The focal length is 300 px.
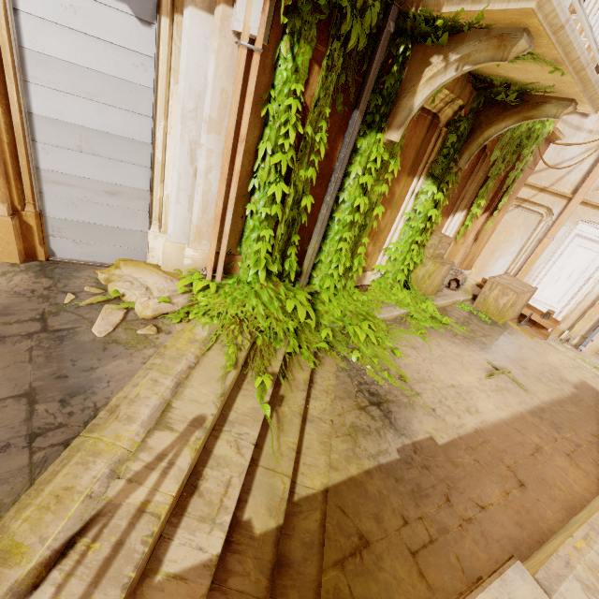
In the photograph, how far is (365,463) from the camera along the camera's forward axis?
3324 mm

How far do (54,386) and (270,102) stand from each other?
11.7ft

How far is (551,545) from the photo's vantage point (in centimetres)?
270

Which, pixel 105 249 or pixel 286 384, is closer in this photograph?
pixel 286 384

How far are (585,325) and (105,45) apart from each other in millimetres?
14777

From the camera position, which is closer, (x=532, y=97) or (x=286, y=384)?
(x=286, y=384)

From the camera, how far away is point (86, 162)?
11.4 feet

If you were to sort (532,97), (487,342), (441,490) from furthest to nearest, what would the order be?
(487,342), (532,97), (441,490)

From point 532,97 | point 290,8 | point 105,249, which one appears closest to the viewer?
point 290,8

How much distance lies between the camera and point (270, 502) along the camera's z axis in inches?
100

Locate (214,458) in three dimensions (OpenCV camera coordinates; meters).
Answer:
(-0.71, 1.34, 2.53)

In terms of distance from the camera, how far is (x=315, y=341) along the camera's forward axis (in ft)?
15.2

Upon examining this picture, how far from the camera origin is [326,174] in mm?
4844

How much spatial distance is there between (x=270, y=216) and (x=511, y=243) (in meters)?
11.8

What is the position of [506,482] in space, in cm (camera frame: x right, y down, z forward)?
(253, 223, 366)

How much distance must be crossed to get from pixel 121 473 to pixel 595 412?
7.69m

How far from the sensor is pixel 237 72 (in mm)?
2957

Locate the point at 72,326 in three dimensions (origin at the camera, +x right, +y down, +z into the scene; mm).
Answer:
(-2340, 275, 3088)

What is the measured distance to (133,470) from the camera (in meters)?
2.10

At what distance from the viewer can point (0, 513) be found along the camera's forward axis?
5.75 feet

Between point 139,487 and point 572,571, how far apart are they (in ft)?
8.94

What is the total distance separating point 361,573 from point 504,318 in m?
7.47

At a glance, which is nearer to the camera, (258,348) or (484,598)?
(484,598)
